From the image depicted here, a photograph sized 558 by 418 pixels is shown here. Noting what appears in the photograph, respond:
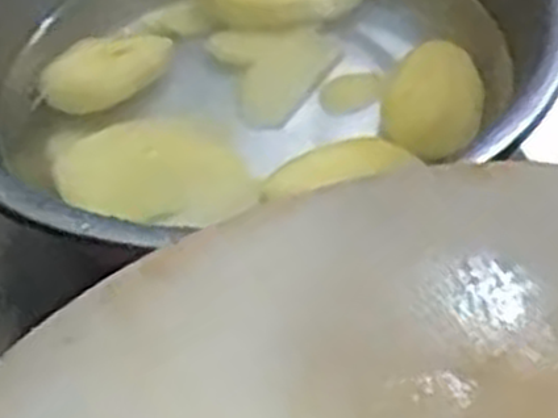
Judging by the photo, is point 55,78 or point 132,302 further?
point 55,78

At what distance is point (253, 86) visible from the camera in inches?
21.34

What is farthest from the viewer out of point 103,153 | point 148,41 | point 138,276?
point 148,41

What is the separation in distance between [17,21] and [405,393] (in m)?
0.335

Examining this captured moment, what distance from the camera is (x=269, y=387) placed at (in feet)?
0.982

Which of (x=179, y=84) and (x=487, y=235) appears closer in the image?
(x=487, y=235)

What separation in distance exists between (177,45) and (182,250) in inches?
10.01

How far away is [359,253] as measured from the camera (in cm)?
32.9

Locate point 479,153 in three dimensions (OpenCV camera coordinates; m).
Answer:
(0.078, -0.022, 0.395)

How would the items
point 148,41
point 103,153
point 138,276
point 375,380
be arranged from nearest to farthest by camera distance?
point 375,380 < point 138,276 < point 103,153 < point 148,41

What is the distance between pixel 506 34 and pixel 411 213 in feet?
0.678

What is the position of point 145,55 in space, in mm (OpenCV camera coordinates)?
(-72, -83, 555)

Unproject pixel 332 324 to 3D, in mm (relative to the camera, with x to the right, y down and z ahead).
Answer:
(16, 35, 313)

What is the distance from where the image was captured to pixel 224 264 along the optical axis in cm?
32.9

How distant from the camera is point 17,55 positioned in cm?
53.1

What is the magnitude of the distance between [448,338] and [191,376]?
7.5cm

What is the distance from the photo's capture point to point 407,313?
12.17 inches

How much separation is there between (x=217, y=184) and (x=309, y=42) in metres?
0.111

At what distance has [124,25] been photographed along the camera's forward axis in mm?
572

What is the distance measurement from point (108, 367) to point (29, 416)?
0.083ft

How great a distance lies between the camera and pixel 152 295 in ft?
1.059

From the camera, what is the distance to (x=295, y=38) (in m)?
0.560

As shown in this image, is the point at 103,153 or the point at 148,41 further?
the point at 148,41
